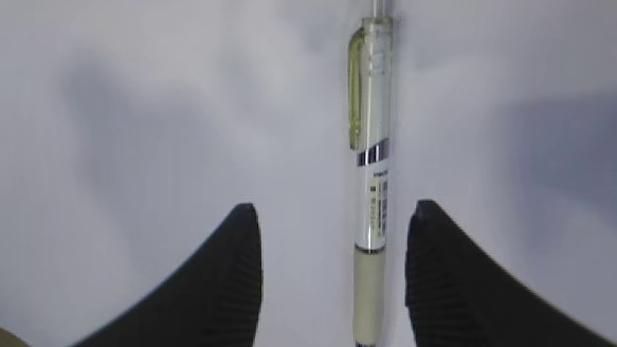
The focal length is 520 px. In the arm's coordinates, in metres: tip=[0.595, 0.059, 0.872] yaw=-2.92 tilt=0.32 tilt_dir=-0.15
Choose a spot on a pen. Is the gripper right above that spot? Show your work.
Pen: pixel (369, 51)
Going straight down, the gripper lands at: (383, 122)
Gap right in the image ≈ -0.007 m
Gap up in the image ≈ 0.025 m
Image right, in the arm's axes = (cos(yaw), sin(yaw)) = (cos(-2.92), sin(-2.92)) = (-0.976, -0.220)
Image up, in the arm's axes = (-sin(yaw), cos(yaw)) = (0.220, -0.976)
Move = gap right × image right + gap up × image up = -0.007 × (-0.976, -0.220) + 0.025 × (0.220, -0.976) = (0.012, -0.023) m
New position = tip + move = (0.595, 0.059) + (0.012, -0.023) = (0.607, 0.036) m
Length of the move = √(0.012² + (-0.023)²) = 0.026 m
Lined up (within 0.02 m)? 0.026 ≥ 0.02, so no
